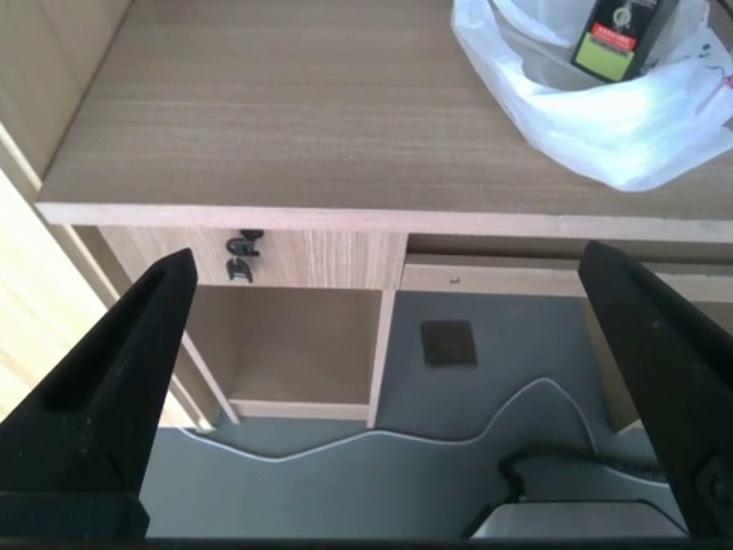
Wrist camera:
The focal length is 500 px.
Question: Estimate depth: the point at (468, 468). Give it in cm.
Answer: ~98.9 cm

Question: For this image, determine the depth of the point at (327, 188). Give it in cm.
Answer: ~42.7 cm

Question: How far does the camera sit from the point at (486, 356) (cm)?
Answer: ~112.5 cm

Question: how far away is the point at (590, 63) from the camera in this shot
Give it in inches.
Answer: ~20.8 in

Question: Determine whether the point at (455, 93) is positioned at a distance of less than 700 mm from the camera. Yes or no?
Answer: yes

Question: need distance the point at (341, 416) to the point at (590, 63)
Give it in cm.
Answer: ~74.2 cm

